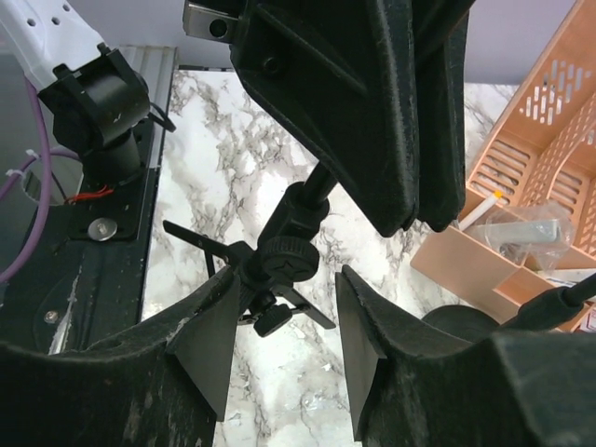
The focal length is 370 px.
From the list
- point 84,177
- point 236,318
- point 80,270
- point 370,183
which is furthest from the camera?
point 84,177

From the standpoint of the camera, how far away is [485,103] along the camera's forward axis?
2.119ft

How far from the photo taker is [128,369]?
2.13 inches

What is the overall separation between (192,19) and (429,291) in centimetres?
37.1

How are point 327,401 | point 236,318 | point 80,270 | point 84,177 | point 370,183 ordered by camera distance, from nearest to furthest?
point 370,183
point 236,318
point 327,401
point 80,270
point 84,177

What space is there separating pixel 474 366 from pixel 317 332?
0.34 m

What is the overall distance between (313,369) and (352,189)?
286 mm

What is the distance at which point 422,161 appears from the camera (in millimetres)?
97

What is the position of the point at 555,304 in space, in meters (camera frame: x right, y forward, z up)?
(0.177, 0.250, -0.055)

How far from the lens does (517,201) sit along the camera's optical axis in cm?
50.5

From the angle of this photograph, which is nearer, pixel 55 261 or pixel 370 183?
pixel 370 183

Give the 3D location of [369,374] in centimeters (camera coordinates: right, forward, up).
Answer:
(1.3, 7.2, -2.9)

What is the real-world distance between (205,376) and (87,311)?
315mm

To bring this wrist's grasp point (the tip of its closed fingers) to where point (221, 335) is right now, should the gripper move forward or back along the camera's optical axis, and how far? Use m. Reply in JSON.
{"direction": "back", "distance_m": 0.038}

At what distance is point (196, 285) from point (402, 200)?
0.33 meters

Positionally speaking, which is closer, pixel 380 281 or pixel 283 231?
pixel 283 231

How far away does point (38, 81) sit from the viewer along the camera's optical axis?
1.049 feet

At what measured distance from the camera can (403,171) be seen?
86mm

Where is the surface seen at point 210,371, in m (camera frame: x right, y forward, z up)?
(-0.024, 0.099, -0.039)

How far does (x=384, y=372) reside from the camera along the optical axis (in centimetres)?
6.1

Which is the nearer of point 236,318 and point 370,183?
point 370,183

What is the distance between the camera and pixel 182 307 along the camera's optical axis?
0.10 meters

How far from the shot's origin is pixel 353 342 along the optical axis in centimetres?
9.4

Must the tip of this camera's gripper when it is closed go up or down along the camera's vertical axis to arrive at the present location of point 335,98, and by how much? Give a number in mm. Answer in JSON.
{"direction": "up", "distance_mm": 56}

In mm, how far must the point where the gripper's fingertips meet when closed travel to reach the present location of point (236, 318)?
27

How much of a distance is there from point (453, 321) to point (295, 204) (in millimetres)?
302

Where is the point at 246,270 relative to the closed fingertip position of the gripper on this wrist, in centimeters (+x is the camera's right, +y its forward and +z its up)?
(-2.2, 3.8, -0.3)
